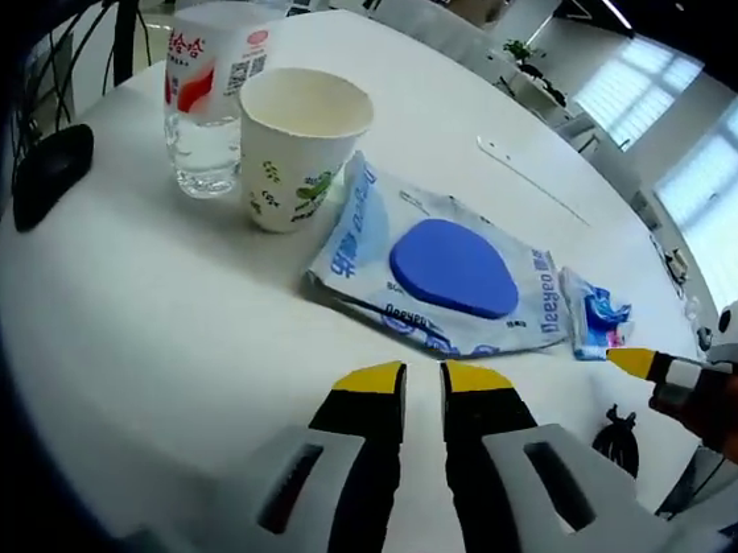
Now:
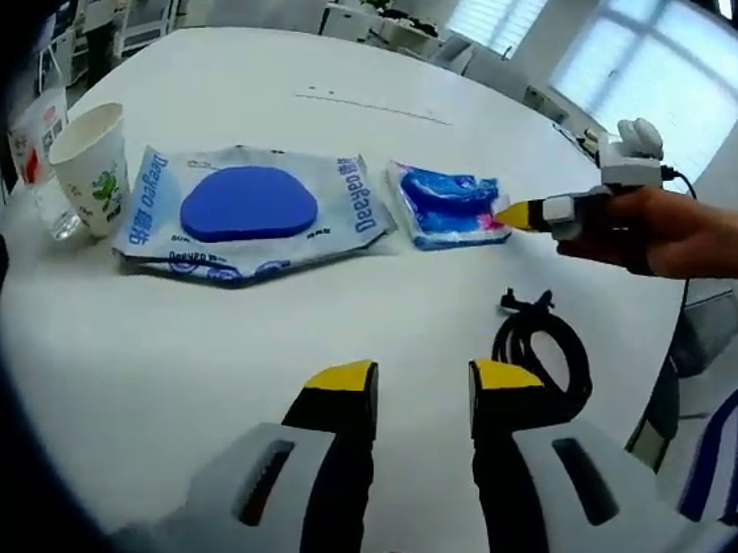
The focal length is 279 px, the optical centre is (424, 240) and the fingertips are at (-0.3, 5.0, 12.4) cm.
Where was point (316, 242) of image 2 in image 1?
[516, 333]
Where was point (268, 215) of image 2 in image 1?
[479, 292]
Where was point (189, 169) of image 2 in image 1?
[400, 201]
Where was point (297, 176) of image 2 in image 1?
[502, 255]
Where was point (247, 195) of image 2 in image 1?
[462, 263]
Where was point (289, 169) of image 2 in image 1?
[495, 244]
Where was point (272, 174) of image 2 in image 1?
[481, 244]
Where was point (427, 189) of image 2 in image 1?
[595, 309]
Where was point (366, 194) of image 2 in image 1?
[556, 299]
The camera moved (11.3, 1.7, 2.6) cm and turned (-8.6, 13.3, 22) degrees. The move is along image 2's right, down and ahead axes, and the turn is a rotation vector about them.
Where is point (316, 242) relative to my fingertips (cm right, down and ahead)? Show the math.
Same point in image 1: (516, 333)
Lens distortion: too large to triangulate
Depth by eye ≈ 18.7 cm
Right of the camera ≈ -7.6 cm
Down from the camera ≈ 0.1 cm
From the fingertips = (right, down, depth) - fingertips = (-7.6, 0.1, 18.7) - (-0.3, 5.0, 12.4) = (-7.3, -4.9, 6.3) cm
Between the fingers? no
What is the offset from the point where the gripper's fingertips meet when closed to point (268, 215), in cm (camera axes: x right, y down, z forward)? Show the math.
Same point in image 1: (479, 292)
Lens distortion: too large to triangulate
Depth by eye ≈ 17.6 cm
Right of the camera ≈ -11.1 cm
Down from the camera ≈ -1.7 cm
From the fingertips = (right, down, depth) - fingertips = (-11.1, -1.7, 17.6) - (-0.3, 5.0, 12.4) = (-10.8, -6.7, 5.2) cm
Between the fingers? no
